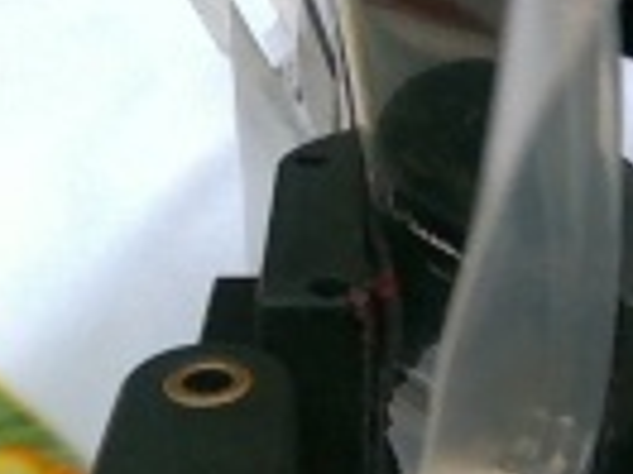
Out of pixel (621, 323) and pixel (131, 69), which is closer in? Pixel (621, 323).
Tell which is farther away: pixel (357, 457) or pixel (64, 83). Pixel (64, 83).
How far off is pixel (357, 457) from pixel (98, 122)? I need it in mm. 408 millimeters.
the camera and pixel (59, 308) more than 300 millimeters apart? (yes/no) Yes.
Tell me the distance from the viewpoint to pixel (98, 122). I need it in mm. 470 millimeters.
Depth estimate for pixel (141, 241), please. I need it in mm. 416 millimeters.
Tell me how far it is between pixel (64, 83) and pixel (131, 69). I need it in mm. 33 millimeters.
